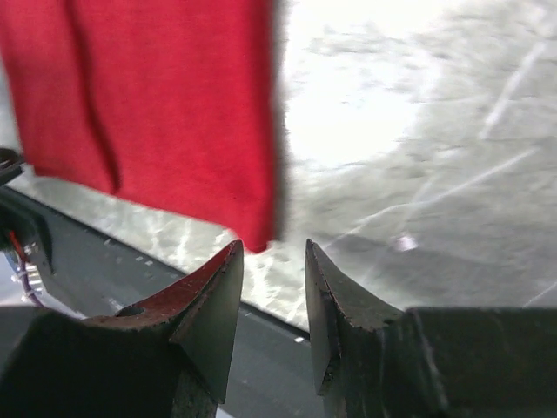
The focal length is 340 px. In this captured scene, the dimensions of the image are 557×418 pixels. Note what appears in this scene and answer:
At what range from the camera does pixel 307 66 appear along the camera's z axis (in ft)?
0.445

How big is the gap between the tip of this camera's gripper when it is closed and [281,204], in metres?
0.028

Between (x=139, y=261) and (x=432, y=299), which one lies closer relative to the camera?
(x=432, y=299)

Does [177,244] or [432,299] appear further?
[177,244]

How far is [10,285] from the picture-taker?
0.498 m

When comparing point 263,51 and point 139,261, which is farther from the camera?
point 139,261

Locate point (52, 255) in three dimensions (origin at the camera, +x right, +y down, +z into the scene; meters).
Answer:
(-0.246, 0.051, 0.357)

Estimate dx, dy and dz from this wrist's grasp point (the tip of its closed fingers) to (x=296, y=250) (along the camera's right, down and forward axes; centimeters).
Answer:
(1.1, 0.3, 2.5)

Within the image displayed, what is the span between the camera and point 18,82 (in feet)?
0.847

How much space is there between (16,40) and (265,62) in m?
0.214

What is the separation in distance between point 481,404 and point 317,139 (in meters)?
0.125

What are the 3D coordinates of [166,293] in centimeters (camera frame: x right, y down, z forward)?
(-3.1, 2.3, 8.9)

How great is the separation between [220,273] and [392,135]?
80 millimetres

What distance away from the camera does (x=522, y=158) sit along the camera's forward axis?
0.108 meters

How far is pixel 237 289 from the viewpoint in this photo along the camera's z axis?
0.135 metres

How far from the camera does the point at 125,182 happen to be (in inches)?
8.78

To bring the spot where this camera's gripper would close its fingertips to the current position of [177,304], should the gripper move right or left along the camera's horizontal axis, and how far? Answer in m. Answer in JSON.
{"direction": "left", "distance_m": 0.020}

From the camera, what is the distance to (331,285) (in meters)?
0.095

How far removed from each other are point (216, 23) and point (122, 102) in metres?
0.087

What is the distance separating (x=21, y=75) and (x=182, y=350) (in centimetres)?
28.5

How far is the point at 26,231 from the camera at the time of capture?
0.355 m

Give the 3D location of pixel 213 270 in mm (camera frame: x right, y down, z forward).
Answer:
(-23, 20, 108)

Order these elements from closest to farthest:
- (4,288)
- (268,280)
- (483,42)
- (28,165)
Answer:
(483,42) → (268,280) → (28,165) → (4,288)

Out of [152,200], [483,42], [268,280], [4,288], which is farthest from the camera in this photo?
[4,288]

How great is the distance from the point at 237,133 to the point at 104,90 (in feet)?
0.340

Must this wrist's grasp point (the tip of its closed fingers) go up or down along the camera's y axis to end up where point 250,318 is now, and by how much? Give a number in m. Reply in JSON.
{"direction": "down", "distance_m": 0.051}

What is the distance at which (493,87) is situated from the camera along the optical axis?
0.105m
